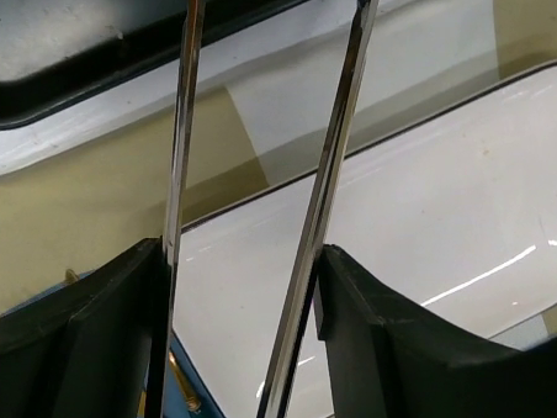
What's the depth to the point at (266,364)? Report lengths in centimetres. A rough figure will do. 29 cm.
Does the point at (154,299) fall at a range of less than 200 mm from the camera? Yep.
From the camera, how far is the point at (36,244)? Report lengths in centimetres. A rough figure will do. 23 cm.
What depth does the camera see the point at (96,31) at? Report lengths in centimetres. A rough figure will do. 21 cm.
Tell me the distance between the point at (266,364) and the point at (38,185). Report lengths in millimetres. 161 mm.
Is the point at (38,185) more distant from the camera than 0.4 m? Nope.
